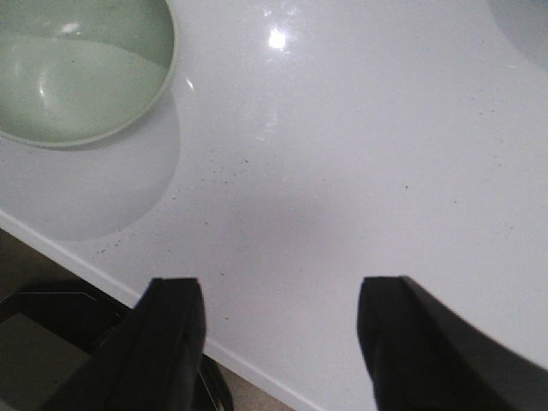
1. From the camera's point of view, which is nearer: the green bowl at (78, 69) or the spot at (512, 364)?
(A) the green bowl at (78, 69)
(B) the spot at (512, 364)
(B) the spot at (512, 364)
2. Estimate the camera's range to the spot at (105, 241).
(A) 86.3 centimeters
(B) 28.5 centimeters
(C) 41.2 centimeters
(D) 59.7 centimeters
(B) 28.5 centimeters
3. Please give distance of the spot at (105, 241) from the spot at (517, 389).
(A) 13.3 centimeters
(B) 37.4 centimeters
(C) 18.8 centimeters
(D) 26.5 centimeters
(D) 26.5 centimeters
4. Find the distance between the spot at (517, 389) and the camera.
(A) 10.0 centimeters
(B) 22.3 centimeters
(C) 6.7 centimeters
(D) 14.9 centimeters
(C) 6.7 centimeters
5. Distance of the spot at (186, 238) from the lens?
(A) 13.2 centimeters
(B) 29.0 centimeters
(B) 29.0 centimeters
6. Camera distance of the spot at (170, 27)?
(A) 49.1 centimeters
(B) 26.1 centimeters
(B) 26.1 centimeters
